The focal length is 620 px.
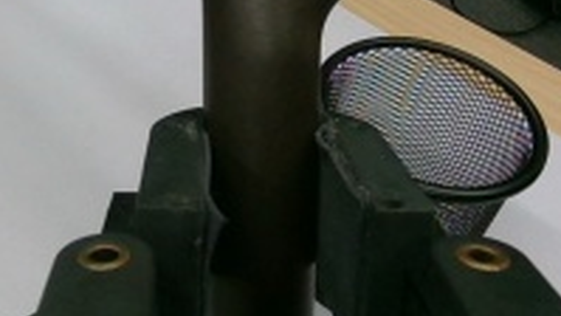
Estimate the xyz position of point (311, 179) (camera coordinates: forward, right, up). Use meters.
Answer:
(0.085, 0.004, -0.003)

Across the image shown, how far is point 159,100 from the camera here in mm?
364

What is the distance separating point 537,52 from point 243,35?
5.554ft

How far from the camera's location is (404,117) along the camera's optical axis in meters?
0.289

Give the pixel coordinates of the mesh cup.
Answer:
[441, 131]

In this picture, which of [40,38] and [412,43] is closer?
[412,43]

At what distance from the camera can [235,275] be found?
0.086 m

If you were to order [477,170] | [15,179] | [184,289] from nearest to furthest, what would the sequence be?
[184,289]
[477,170]
[15,179]

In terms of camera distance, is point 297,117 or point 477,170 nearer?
point 297,117

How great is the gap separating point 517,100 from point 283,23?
0.202m

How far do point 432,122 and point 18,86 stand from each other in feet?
0.778

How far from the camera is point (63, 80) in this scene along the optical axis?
0.362 metres

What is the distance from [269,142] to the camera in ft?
0.269

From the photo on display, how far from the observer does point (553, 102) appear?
0.454 metres

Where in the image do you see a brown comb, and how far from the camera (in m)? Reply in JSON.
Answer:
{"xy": [260, 69], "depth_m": 0.080}

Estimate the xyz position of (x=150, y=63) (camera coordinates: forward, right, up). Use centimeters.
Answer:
(38.5, -8.4, 6.1)

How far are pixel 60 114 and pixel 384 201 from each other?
31.0cm

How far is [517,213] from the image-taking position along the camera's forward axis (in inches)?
13.74

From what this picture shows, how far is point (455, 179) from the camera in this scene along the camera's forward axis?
0.280m
